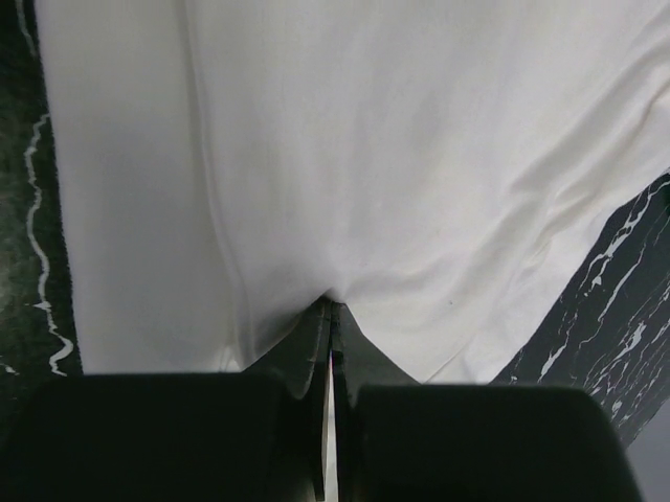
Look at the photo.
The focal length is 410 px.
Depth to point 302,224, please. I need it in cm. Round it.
The depth is 13 cm.
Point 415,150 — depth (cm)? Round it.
About 13 cm from the camera.
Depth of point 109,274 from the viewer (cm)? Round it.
Maybe 11 cm.
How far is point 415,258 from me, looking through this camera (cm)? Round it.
Point 415,258 sits about 16 cm away.
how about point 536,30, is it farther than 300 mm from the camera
No.
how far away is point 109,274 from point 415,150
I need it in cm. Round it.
roughly 10 cm
